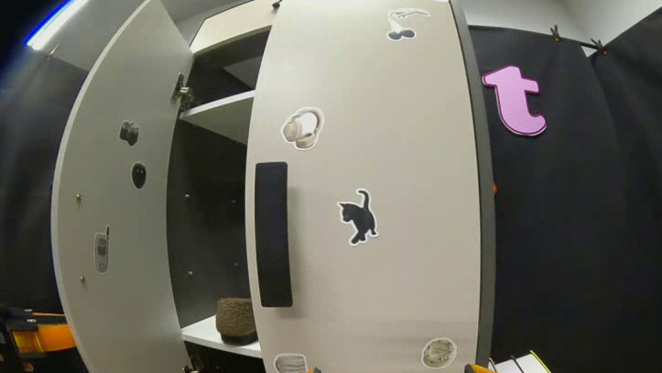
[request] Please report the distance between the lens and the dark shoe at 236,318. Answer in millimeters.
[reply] ~402 mm.
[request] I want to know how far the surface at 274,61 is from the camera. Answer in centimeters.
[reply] ~39.8 cm.
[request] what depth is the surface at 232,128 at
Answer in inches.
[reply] ~24.8 in.
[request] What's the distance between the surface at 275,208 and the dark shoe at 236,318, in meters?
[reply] ~0.237 m.
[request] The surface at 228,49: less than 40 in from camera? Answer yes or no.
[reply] Yes.
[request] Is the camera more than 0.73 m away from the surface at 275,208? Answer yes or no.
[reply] No.
